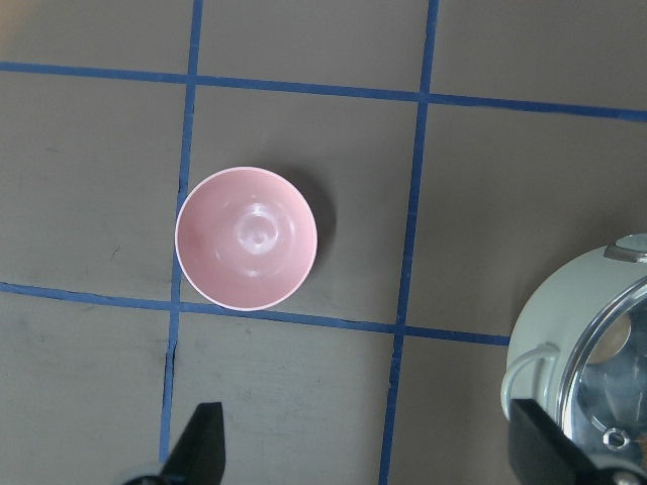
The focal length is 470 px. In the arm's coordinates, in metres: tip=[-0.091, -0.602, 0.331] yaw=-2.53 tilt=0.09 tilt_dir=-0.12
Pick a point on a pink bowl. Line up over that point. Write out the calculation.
Pink bowl: pixel (246, 229)
Spot straight below the gripper: (360, 285)
Error right in the image ≈ -0.117 m
Error up in the image ≈ 0.058 m
Image right, in the arm's axes = (cos(yaw), sin(yaw)) = (cos(-2.53), sin(-2.53)) = (-0.819, -0.574)
Image up, in the arm's axes = (-sin(yaw), cos(yaw)) = (0.574, -0.819)
Move = error right × image right + error up × image up = -0.117 × (-0.819, -0.574) + 0.058 × (0.574, -0.819) = (0.129, 0.020) m
Target = tip + move = (-0.091, -0.602) + (0.129, 0.020) = (0.038, -0.582) m
Length of the move = √(0.129² + 0.020²) = 0.131 m
Already lined up (within 0.02 m)? 0.131 ≥ 0.02, so no
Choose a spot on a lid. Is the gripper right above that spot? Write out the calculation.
Lid: pixel (603, 394)
Spot straight below the gripper: (360, 285)
Error right in the image ≈ 0.225 m
Error up in the image ≈ -0.097 m
Image right, in the arm's axes = (cos(yaw), sin(yaw)) = (cos(-2.53), sin(-2.53)) = (-0.819, -0.574)
Image up, in the arm's axes = (-sin(yaw), cos(yaw)) = (0.574, -0.819)
Move = error right × image right + error up × image up = 0.225 × (-0.819, -0.574) + (-0.097) × (0.574, -0.819) = (-0.240, -0.050) m
Target = tip + move = (-0.091, -0.602) + (-0.240, -0.050) = (-0.331, -0.652) m
Length of the move = √((-0.240)² + (-0.050)²) = 0.245 m
Lined up (within 0.02 m)? 0.245 ≥ 0.02, so no
